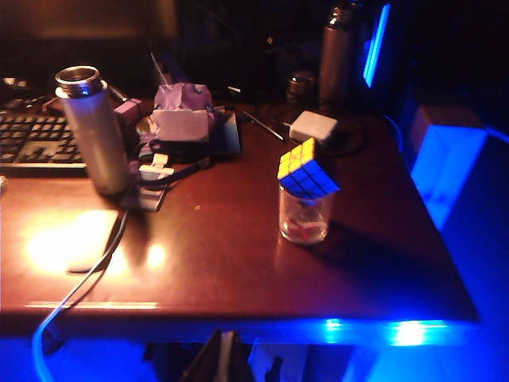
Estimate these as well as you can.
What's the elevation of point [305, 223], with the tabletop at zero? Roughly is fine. 5 centimetres
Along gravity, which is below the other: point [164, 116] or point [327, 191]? point [164, 116]
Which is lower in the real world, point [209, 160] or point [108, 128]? point [209, 160]
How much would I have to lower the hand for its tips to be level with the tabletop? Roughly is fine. 33 centimetres
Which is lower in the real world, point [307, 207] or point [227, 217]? point [227, 217]
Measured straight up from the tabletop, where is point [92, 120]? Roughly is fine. 14 centimetres
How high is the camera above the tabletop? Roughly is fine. 42 centimetres
